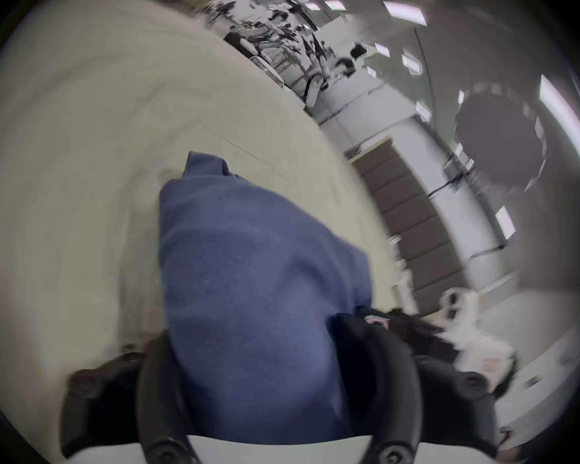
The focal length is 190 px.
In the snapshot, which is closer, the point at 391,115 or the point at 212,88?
the point at 212,88

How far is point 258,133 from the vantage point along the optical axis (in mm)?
222

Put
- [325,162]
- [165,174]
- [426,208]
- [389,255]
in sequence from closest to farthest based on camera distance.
1. [165,174]
2. [325,162]
3. [389,255]
4. [426,208]

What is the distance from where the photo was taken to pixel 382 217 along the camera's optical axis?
1032mm

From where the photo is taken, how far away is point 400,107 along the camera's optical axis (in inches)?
85.19

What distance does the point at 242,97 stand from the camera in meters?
0.245

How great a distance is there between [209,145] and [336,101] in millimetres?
3953

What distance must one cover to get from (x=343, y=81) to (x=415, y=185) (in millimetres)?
3659

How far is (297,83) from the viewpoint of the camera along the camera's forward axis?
3.677 meters

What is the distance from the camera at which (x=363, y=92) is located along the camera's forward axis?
2680mm

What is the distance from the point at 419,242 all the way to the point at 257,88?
3.276 ft

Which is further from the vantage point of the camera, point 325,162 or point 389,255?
point 389,255

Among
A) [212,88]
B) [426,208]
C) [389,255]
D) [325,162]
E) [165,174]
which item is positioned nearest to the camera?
[165,174]

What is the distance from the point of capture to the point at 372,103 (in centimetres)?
251.5

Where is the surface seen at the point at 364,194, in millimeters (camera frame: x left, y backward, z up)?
(-382, -899, 194)

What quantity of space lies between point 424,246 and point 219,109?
105.3 cm

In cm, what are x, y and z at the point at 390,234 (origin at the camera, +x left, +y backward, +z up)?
(-57.1, -97.0, -1.4)

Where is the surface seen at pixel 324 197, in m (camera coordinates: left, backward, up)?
(-0.060, -0.313, 0.059)

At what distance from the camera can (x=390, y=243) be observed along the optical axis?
0.822 meters

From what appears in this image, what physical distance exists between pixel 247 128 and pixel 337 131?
10.598 ft

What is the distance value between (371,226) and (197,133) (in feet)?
1.958

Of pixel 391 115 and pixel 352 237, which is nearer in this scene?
pixel 352 237

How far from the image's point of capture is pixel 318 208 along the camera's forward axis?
0.865 ft
